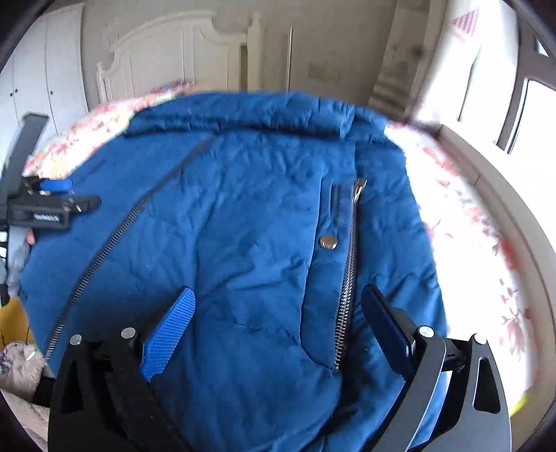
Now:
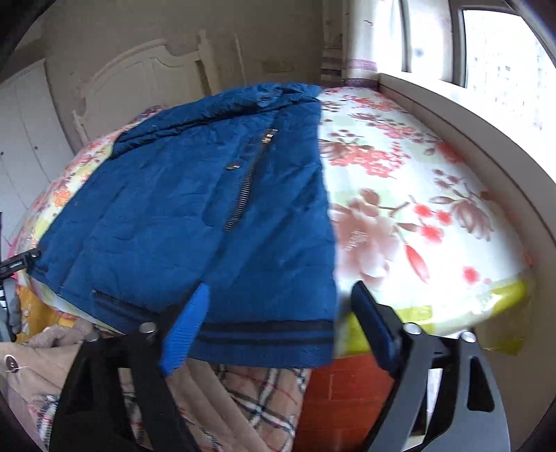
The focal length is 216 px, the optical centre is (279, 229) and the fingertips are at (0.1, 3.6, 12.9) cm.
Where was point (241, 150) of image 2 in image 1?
[327, 206]
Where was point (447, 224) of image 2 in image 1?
[501, 347]
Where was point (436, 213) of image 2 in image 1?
[497, 336]
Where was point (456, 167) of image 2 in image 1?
[512, 275]
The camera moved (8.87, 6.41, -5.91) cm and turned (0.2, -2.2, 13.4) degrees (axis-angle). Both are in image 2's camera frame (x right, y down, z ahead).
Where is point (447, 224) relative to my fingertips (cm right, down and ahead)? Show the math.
Same point in image 1: (501, 347)
Lens distortion: too large to triangulate
Estimated depth ≈ 13.9 cm
Right of the camera ≈ 13.9 cm
Down from the camera ≈ -0.4 cm
From the fingertips = (right, down, depth) - fingertips = (13.9, -0.4, 13.9) - (0.1, 3.6, 12.9) = (13.8, -4.0, 1.0) cm
Would the fingertips close on that exact spot? no
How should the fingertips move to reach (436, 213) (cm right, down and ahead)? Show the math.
Same point in image 1: (497, 336)
Lens distortion: too large to triangulate
Estimated depth ≈ 14.8 cm
Right of the camera ≈ 13.4 cm
Down from the camera ≈ -1.4 cm
From the fingertips = (right, down, depth) - fingertips = (13.4, -1.4, 14.8) - (0.1, 3.6, 12.9) = (13.3, -5.0, 1.9) cm
Would the fingertips close on that exact spot? no
